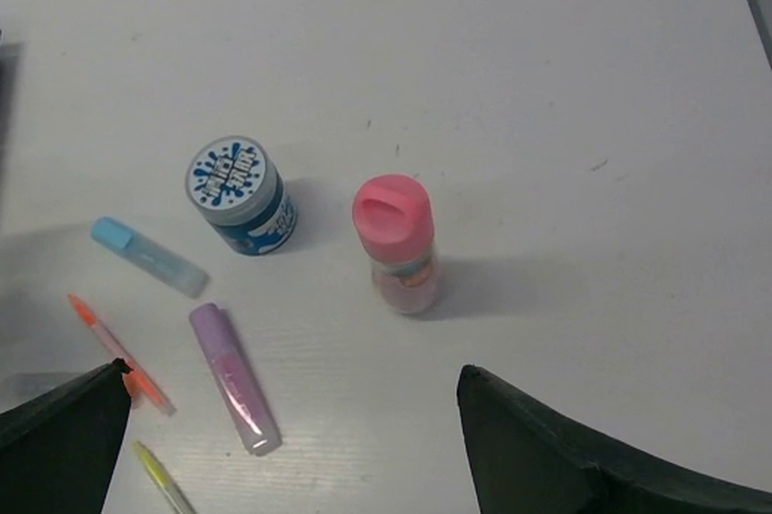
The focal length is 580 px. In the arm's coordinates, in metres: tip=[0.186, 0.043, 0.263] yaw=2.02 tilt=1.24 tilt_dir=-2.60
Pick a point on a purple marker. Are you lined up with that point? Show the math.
Purple marker: pixel (233, 376)
Where the gripper would land, going straight down: (410, 467)
Gap right in the picture ≈ -0.119 m
Gap up in the picture ≈ 0.063 m
Picture right, in the arm's axes = (cos(yaw), sin(yaw)) = (cos(2.02), sin(2.02)) = (-0.434, 0.901)
Picture up, in the arm's axes = (-sin(yaw), cos(yaw)) = (-0.901, -0.434)
Move = gap right · picture right + gap up · picture up = -0.119 · (-0.434, 0.901) + 0.063 · (-0.901, -0.434) = (-0.005, -0.135) m
New position = tip + move = (0.186, 0.043) + (-0.005, -0.135) = (0.181, -0.092) m
Length of the move = √((-0.005)² + (-0.135)²) = 0.135 m
Lined up (within 0.02 m)? 0.135 ≥ 0.02, so no
